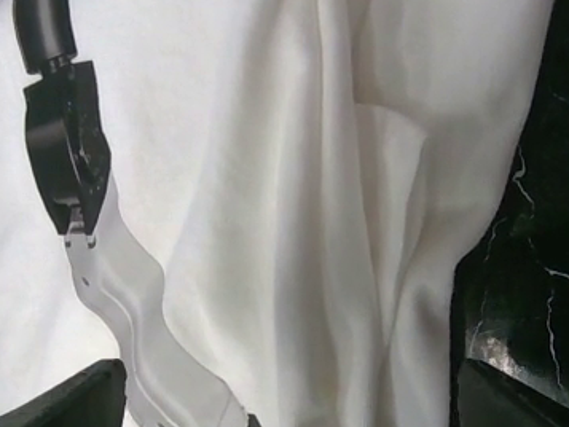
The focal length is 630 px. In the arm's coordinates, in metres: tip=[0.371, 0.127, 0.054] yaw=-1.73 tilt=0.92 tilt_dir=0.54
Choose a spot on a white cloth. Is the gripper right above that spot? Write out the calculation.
White cloth: at (316, 72)
Where the gripper would land: (312, 367)
Error right in the image ≈ -0.003 m
Error up in the image ≈ 0.070 m
Image right, in the arm's axes = (cos(yaw), sin(yaw)) = (cos(-1.73), sin(-1.73)) = (-0.159, -0.987)
Image up, in the arm's axes = (-sin(yaw), cos(yaw)) = (0.987, -0.159)
Move = error right * image right + error up * image up = -0.003 * (-0.159, -0.987) + 0.070 * (0.987, -0.159) = (0.070, -0.008) m
Goal = tip + move = (0.371, 0.127) + (0.070, -0.008) = (0.441, 0.119) m
Distance to move = sqrt(0.070^2 + (-0.008)^2) = 0.070 m
Lined up (within 0.02 m)? 0.070 >= 0.02, so no
